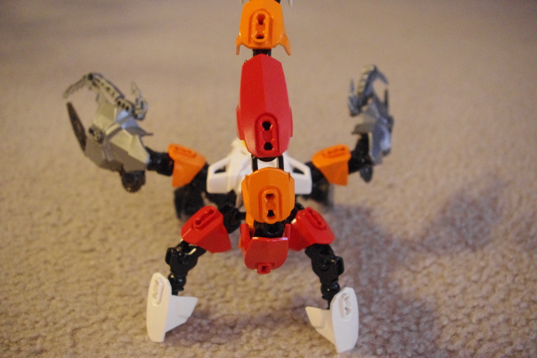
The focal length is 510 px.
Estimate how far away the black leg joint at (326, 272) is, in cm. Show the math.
Edges: (306, 248), (328, 308)
True span ~ 3.4 cm
Span in pixels = sqrt((328 - 306)**2 + (308 - 248)**2) = 64 px
Depth = focal length * true span / span in pixels = 510 * 3.4 / 64 = 27.1 cm
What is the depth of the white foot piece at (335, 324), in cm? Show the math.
Edges: (331, 300), (354, 346)
True span ~ 2.8 cm
Span in pixels = sqrt((354 - 331)**2 + (346 - 300)**2) = 51 px
Depth = focal length * true span / span in pixels = 510 * 2.8 / 51 = 28.0 cm
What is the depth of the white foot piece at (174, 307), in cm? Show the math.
Edges: (158, 272), (158, 342)
True span ~ 3.9 cm
Span in pixels = 342 - 272 = 70 px
Depth = focal length * true span / span in pixels = 510 * 3.9 / 70 = 28.4 cm
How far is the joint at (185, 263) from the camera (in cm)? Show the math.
Edges: (200, 247), (172, 294)
True span ~ 3.0 cm
Span in pixels = sqrt((200 - 172)**2 + (294 - 247)**2) = 55 px
Depth = focal length * true span / span in pixels = 510 * 3.0 / 55 = 27.8 cm
